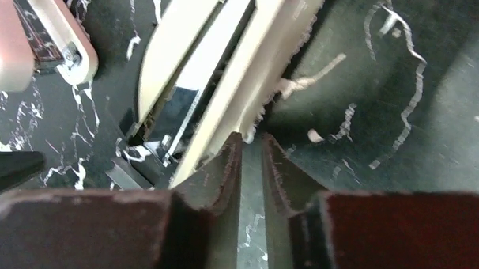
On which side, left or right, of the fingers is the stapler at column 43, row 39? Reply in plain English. That's left.
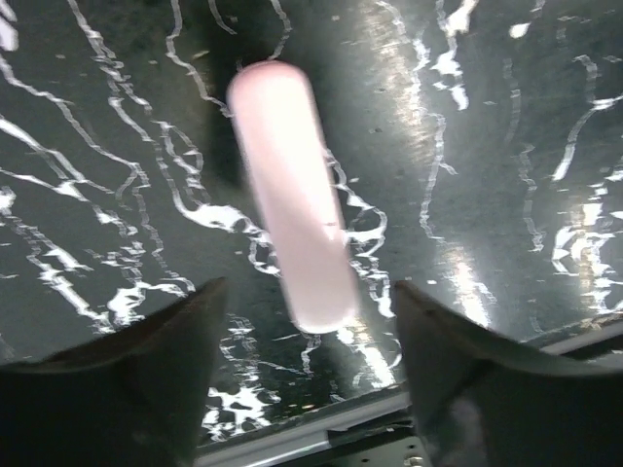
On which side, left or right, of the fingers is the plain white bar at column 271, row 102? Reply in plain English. That's left.
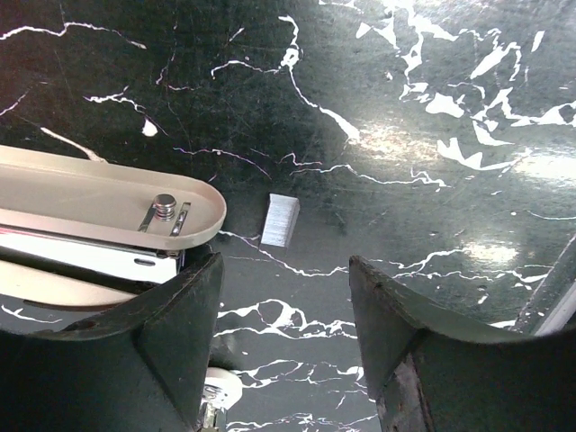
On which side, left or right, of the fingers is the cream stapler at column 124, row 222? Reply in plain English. That's left.
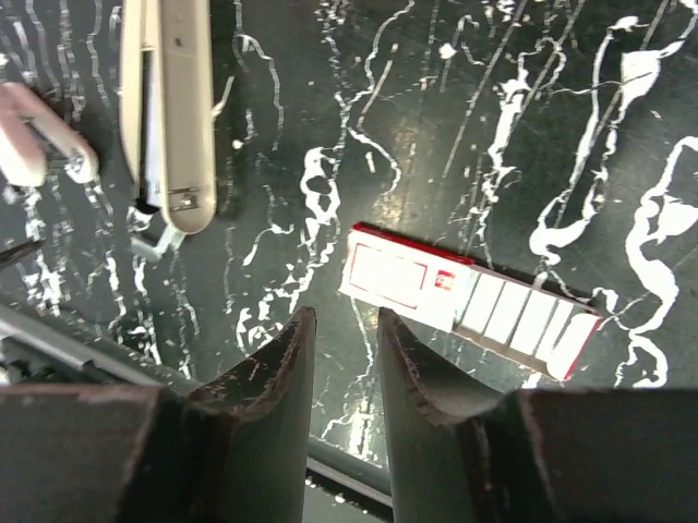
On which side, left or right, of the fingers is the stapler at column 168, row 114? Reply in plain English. That's left.
